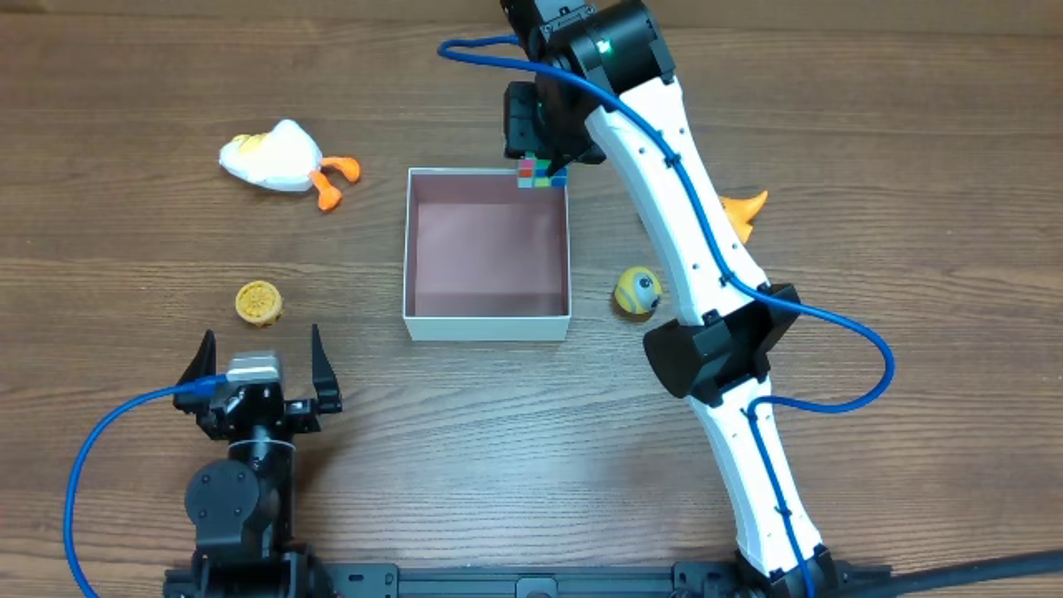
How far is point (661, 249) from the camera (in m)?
0.584
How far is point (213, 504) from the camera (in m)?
0.585
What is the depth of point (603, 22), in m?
0.546
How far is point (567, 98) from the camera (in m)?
0.566
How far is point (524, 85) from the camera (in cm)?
71.8
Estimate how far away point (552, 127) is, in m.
0.674
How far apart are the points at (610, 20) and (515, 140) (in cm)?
18.8
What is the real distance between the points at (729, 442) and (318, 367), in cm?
38.0
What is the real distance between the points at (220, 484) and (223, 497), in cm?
1.1
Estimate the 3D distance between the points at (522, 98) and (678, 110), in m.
0.208
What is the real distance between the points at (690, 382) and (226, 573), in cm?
41.9
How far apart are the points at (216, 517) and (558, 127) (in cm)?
42.3
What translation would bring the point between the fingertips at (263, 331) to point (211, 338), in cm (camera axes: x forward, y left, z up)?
-1.0, 4.7, -0.6
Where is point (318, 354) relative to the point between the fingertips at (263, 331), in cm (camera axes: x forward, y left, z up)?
-2.7, -6.2, -2.1
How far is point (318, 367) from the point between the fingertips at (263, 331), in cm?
8.3
